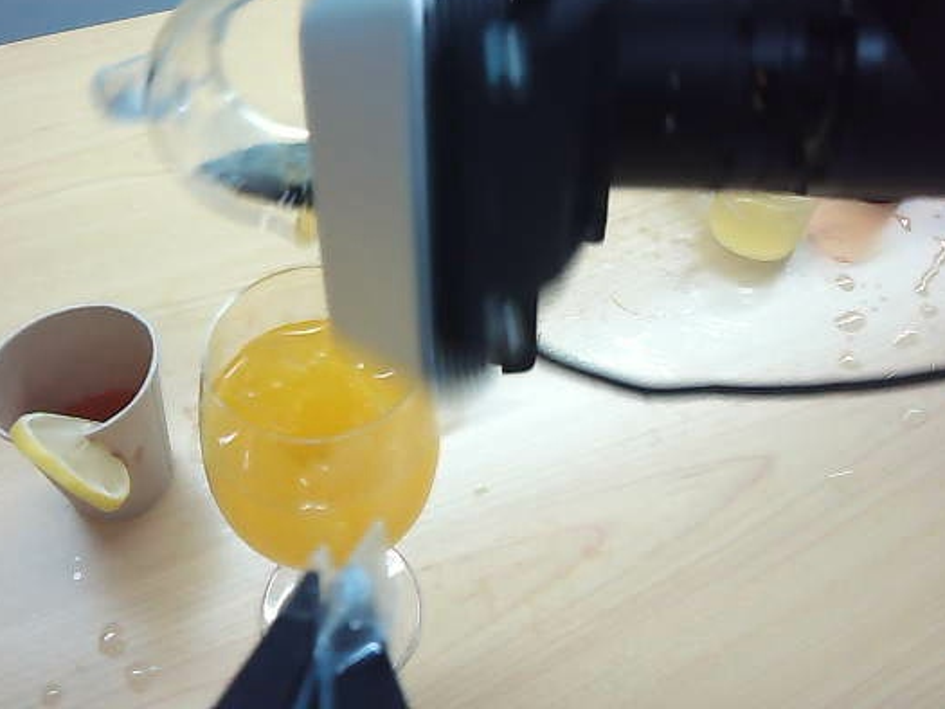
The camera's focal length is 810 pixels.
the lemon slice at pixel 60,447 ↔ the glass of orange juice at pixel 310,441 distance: 150 mm
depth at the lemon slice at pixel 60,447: 322 mm
